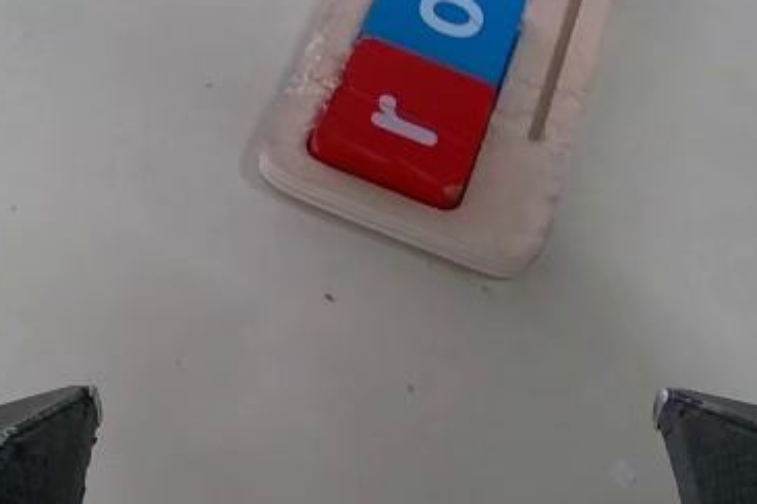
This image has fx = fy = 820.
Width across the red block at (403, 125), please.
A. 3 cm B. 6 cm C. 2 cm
A
